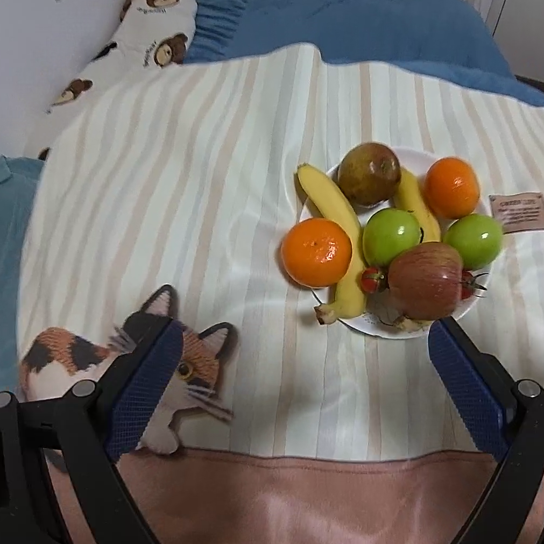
Hooking the brown fruit at (369, 172) and towing it leftward across the picture would take it which way, toward the centre or away from the centre?
Toward the centre
Want the white plate at (375, 323) closer to the image centre? Push it from which side, right or left?
Right
